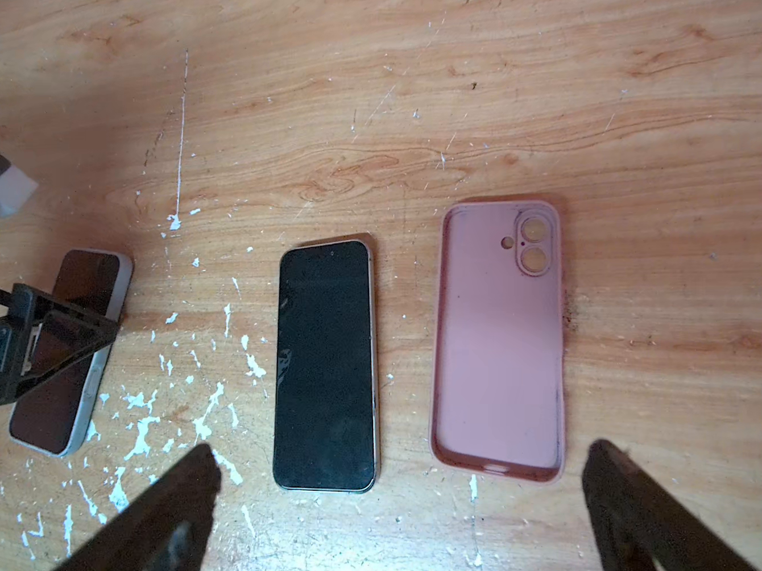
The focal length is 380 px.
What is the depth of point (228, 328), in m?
0.288
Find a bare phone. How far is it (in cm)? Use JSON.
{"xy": [326, 365], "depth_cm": 25.2}
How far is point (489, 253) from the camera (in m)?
0.246
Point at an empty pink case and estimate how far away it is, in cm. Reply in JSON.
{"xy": [498, 338], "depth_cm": 23.2}
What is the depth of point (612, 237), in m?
0.231
